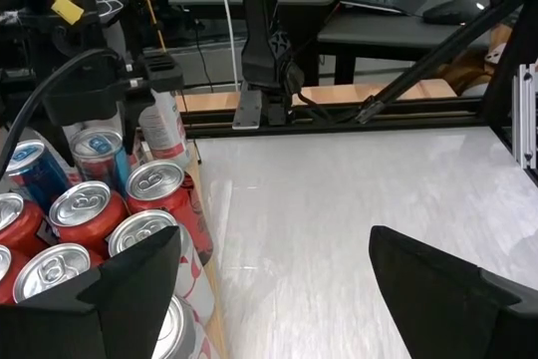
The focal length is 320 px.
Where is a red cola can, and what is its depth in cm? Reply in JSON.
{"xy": [158, 188], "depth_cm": 27.7}
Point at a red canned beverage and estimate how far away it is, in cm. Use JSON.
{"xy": [66, 259], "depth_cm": 23.0}
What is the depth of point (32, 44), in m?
0.24
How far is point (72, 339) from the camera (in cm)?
5.1
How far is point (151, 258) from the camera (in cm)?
8.1
